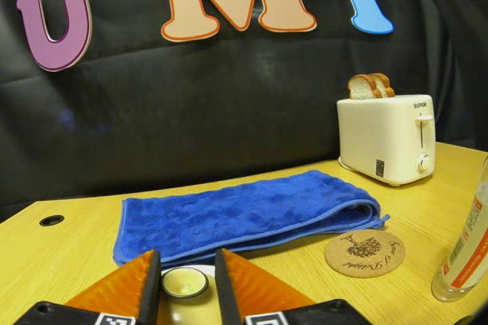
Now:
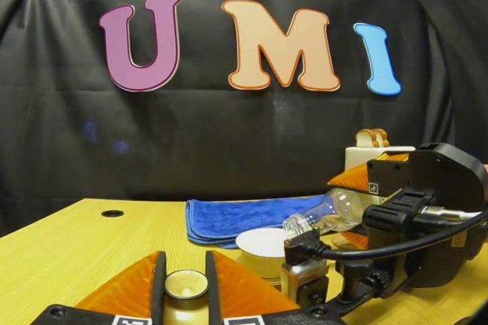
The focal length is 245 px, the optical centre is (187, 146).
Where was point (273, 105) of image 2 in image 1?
[230, 56]
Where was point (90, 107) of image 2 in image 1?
[19, 99]
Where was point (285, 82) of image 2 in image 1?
[240, 25]
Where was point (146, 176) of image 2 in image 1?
[90, 168]
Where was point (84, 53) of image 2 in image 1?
[5, 41]
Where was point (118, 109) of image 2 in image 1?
[47, 94]
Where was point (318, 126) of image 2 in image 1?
[296, 76]
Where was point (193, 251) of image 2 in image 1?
hidden
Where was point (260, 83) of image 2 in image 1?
[205, 30]
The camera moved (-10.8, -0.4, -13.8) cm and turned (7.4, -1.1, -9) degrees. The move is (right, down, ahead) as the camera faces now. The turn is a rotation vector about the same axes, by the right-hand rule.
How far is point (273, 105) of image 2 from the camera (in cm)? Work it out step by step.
Match in image 1: (230, 56)
Lens distortion: too large to triangulate
Estimated depth: about 60.9 cm
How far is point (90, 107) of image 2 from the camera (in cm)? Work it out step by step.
Match in image 1: (19, 99)
Lens distortion: too large to triangulate
Estimated depth: about 64.1 cm
